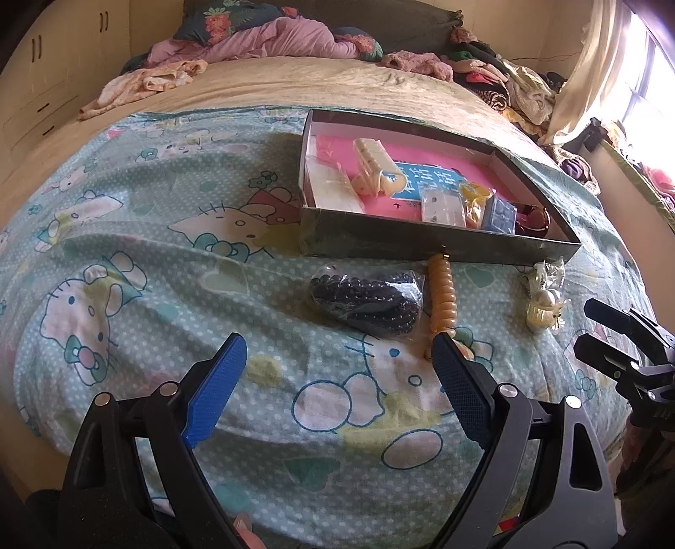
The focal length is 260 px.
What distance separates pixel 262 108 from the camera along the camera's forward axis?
1.207 feet

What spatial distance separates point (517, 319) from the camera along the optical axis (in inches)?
6.96

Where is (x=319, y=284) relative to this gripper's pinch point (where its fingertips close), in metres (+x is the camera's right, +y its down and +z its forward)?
(-0.009, -0.027, 0.014)

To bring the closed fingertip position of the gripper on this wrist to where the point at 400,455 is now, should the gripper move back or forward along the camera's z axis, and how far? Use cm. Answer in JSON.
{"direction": "back", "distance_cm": 2.0}

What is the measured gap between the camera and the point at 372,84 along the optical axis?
2.114 feet

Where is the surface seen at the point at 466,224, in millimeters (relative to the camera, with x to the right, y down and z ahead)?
(119, -41, 217)

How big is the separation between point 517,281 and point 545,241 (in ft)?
0.153

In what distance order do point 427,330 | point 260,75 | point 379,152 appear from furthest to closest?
point 260,75
point 379,152
point 427,330

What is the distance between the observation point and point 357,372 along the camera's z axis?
139 millimetres

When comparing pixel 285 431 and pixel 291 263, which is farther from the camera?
pixel 291 263

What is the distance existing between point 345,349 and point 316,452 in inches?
2.41

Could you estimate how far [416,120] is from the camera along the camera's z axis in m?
0.410

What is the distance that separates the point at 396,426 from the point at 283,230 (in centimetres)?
15.6

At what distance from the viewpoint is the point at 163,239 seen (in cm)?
16.6

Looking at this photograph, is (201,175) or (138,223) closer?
(138,223)

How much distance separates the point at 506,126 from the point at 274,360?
1.007 meters

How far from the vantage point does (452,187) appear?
0.268 metres

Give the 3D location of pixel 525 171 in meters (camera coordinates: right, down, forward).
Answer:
(0.372, -0.193, 0.386)

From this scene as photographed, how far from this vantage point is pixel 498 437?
1.88 inches

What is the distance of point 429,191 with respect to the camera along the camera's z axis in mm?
227

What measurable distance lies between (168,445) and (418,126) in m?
0.398

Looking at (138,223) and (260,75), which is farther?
(260,75)

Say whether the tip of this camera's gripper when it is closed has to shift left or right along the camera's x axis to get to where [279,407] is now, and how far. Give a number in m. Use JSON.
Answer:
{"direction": "left", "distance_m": 0.029}

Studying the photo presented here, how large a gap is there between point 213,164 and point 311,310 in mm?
193

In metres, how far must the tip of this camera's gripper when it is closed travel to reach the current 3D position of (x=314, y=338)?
0.019

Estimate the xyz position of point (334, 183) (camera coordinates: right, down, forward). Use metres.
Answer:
(-0.002, -0.068, 0.196)

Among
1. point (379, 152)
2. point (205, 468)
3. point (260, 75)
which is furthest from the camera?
point (260, 75)
